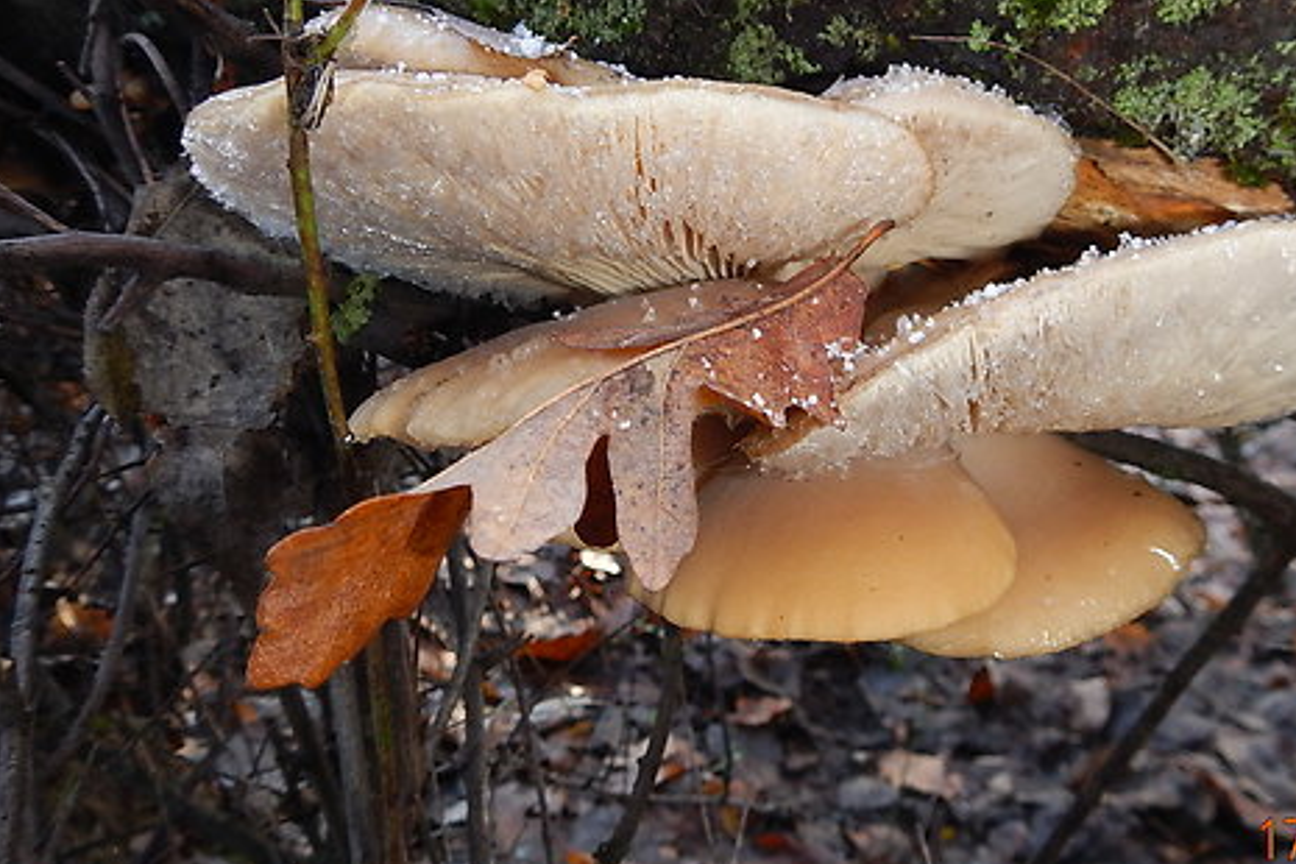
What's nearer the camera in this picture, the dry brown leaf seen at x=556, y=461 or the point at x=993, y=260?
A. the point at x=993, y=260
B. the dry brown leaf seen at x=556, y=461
B

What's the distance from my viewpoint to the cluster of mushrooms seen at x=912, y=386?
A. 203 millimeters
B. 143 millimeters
A

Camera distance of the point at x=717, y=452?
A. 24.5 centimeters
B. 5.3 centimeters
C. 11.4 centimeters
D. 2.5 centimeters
A

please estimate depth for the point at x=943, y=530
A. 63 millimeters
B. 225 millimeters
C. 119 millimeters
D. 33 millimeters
B

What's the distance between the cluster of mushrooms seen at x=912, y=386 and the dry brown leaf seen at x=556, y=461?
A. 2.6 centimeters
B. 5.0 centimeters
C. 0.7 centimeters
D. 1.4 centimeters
B

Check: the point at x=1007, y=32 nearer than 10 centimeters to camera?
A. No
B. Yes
A

